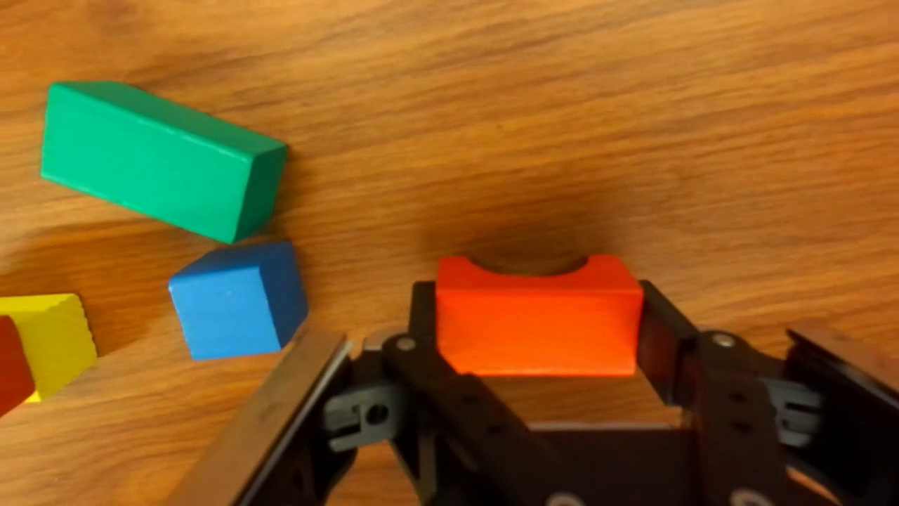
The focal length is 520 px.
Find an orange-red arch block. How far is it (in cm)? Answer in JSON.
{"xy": [536, 334], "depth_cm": 15.1}
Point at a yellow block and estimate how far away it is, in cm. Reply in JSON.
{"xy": [56, 336], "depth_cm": 18.6}
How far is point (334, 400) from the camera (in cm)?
11.0
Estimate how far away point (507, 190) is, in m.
0.175
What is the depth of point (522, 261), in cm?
18.3
